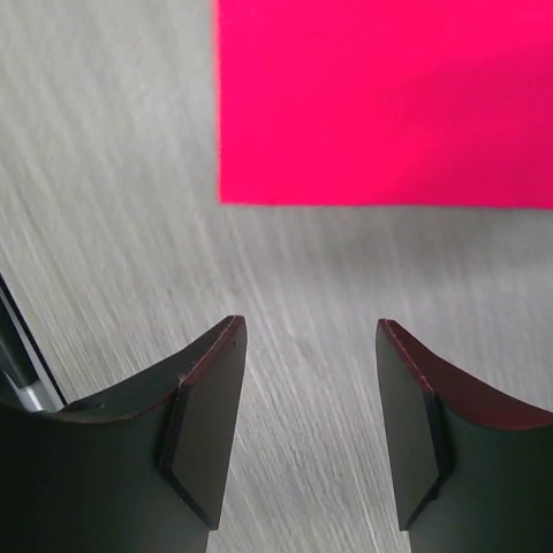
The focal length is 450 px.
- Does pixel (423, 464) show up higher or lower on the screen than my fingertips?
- lower
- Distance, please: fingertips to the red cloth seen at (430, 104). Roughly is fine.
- ~11 cm
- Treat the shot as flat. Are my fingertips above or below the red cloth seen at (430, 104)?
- below
